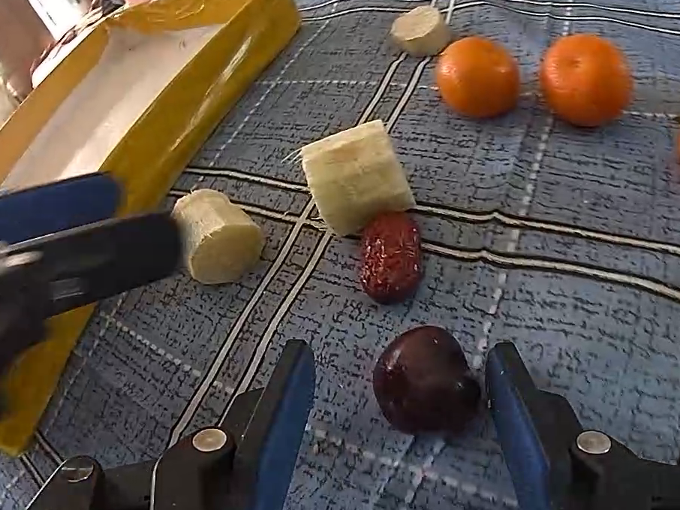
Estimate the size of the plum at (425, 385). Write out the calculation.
Real size ~ 2.7 cm
Edges: (380, 408), (469, 364)
Size in pixels = sqrt((469 - 380)**2 + (408 - 364)**2) = 99 px
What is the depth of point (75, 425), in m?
0.149
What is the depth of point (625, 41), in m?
0.195
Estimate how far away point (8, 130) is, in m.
0.279
